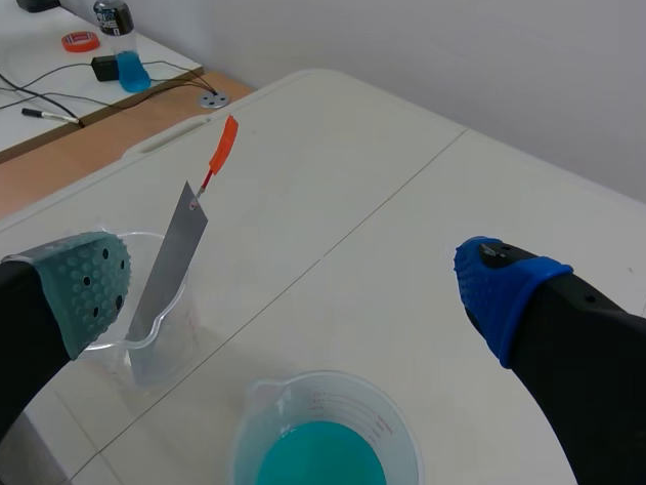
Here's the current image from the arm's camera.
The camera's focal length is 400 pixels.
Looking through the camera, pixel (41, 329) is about 8 centimeters away.
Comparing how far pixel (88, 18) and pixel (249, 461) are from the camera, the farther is pixel (88, 18).
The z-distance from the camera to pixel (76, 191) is 43 centimeters.
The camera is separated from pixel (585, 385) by 7 centimeters.
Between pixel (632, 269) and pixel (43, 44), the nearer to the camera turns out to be pixel (632, 269).
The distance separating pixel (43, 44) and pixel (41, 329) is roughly 134 centimeters.
